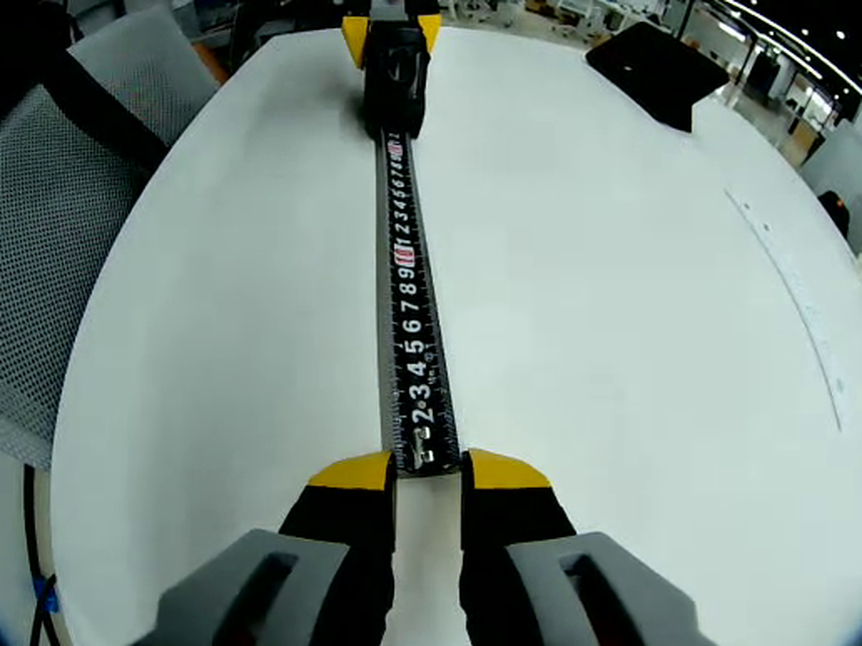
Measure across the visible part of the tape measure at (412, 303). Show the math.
Real size ≈ 2.4 cm
Edge pixels: (381, 308), (434, 300)
Size in pixels = √((434 − 381)² + (308 − 300)²) = 54 px
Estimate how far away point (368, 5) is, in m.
0.24
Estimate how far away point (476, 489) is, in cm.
8.1
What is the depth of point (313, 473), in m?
0.12
